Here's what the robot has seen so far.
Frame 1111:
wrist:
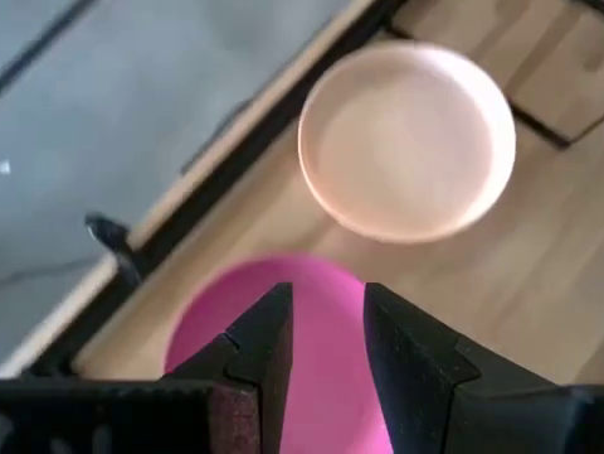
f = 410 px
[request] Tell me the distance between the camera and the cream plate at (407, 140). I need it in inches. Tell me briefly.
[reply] It's about 14.9 inches away.
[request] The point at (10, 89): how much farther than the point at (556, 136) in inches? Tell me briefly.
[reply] Close to 44.9 inches.
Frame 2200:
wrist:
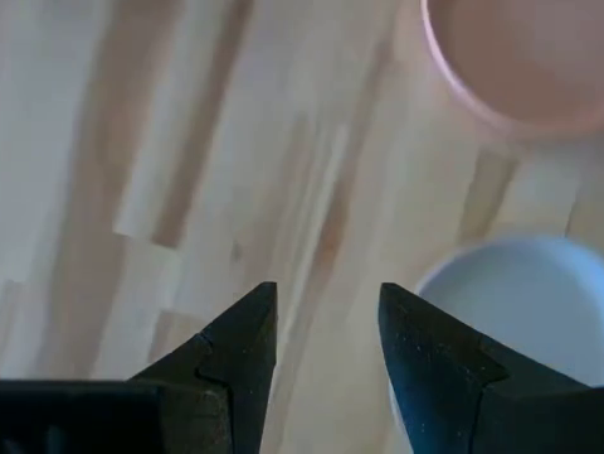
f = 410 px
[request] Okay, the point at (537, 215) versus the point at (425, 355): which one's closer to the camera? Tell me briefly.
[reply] the point at (425, 355)
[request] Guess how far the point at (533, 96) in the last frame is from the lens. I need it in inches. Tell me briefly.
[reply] I'd say 11.7 inches.
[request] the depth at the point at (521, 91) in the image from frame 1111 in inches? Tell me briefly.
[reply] Looks like 15.0 inches.
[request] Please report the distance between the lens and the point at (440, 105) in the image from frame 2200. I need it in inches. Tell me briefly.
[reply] It's 11.5 inches away.
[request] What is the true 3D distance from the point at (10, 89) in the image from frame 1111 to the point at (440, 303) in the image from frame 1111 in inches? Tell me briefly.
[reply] About 70.1 inches apart.
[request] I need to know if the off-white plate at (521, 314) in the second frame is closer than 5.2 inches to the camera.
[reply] No
